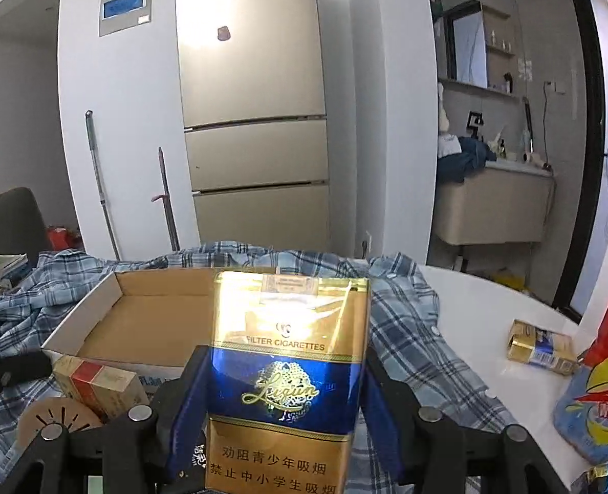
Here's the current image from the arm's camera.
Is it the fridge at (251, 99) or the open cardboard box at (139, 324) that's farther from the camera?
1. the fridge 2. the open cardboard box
1. the fridge
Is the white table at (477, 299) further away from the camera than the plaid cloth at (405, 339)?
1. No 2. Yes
2. Yes
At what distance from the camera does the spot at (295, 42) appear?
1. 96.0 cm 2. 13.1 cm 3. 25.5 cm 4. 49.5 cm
1. 96.0 cm
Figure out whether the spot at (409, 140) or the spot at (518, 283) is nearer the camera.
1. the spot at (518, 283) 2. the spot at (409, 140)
2. the spot at (409, 140)
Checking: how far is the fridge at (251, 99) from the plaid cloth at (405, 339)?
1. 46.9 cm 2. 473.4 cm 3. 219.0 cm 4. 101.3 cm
4. 101.3 cm
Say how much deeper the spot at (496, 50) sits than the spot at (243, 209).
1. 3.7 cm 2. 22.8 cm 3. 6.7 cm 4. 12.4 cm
2. 22.8 cm
